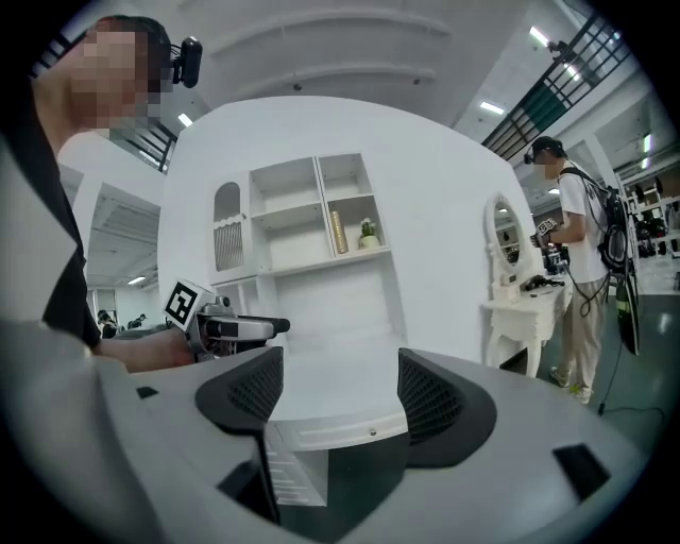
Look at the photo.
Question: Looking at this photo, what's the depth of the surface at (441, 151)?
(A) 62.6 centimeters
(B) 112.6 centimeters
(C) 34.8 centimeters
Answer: B

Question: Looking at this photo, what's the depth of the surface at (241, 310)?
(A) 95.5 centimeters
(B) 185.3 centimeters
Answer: A

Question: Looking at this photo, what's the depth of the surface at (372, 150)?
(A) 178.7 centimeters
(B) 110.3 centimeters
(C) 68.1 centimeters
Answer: B

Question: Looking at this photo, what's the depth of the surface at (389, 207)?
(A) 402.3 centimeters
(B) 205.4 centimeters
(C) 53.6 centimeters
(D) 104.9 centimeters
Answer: D

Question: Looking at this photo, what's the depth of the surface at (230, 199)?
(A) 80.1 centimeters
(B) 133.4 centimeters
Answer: A

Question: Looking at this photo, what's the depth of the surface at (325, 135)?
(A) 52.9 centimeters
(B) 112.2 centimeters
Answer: B

